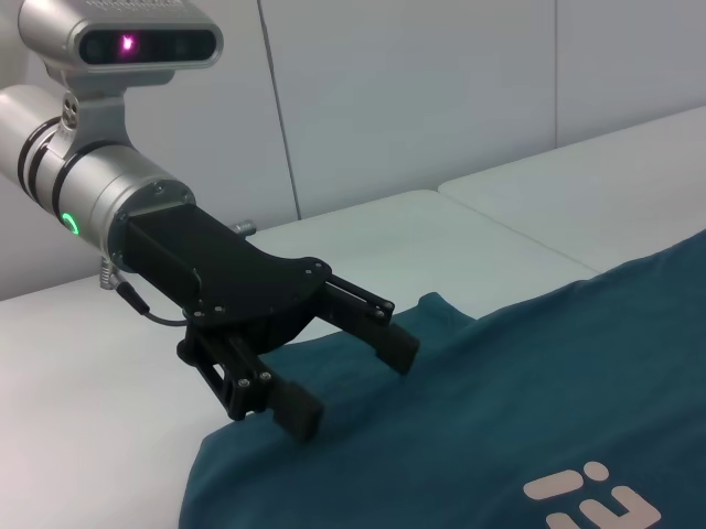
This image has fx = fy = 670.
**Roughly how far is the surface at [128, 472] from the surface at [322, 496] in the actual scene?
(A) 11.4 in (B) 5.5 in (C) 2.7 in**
B

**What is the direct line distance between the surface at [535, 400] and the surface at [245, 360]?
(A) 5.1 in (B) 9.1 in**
B

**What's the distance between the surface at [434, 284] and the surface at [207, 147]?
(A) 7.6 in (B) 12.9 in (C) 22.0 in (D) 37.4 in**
B

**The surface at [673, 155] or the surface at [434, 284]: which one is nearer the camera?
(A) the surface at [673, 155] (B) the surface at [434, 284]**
B

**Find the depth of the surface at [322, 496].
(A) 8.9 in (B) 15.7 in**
B

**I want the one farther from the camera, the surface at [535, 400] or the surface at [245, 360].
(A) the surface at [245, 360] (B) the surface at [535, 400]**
B

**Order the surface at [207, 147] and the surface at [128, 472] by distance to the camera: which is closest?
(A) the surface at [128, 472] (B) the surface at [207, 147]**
A

